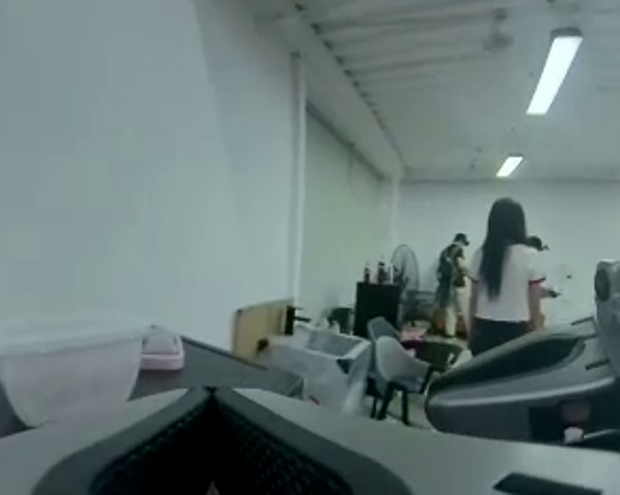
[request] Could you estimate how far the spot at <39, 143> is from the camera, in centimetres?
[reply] 66.3cm
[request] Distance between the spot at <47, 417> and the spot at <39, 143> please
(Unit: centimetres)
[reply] 82.9cm
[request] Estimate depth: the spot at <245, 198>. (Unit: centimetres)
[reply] 165.7cm
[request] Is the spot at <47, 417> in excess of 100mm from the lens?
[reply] yes
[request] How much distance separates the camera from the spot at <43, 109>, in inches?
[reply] 25.9in
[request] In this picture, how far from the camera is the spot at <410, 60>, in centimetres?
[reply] 261.1cm
